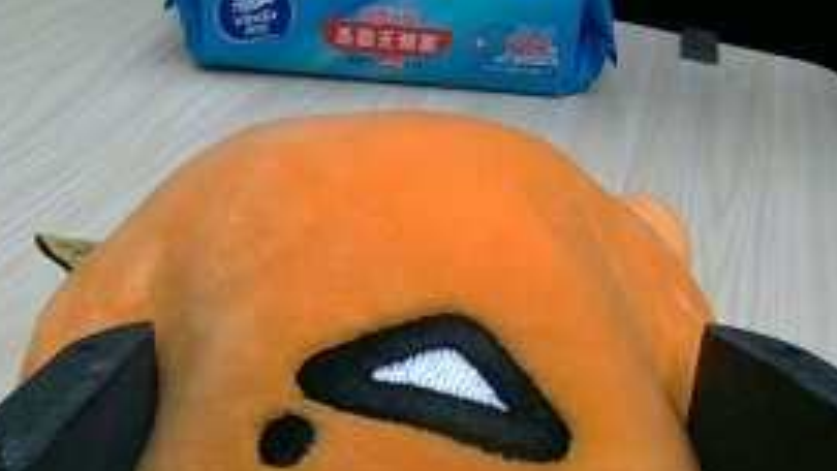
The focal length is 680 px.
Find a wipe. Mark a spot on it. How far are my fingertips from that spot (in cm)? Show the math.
Where the fingertips would meet: at (423, 361), depth ≈ 11.4 cm
Wipe: at (441, 13), depth ≈ 30.4 cm
Ahead = object depth − fingertip depth = 30.4 − 11.4 = 19.0 cm
Right of the fingertips ≈ 2.5 cm
Down from the fingertips ≈ -14.5 cm
Distance = √(ahead² + right² + down²) = √(19.0² + 2.5² + (-14.5)²) = 24.0 cm
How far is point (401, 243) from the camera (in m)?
0.09
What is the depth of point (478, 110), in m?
0.32
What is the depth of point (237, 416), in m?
0.08
